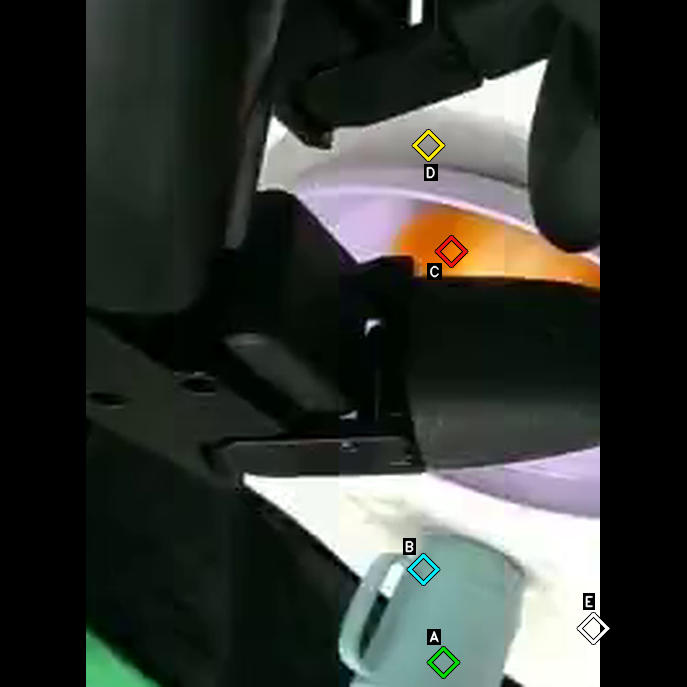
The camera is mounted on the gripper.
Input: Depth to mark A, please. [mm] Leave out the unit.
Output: 531
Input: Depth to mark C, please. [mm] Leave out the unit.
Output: 318
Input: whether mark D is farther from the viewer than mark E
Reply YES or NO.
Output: NO
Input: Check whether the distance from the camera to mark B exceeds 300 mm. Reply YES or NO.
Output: YES
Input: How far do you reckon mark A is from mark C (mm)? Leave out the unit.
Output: 290
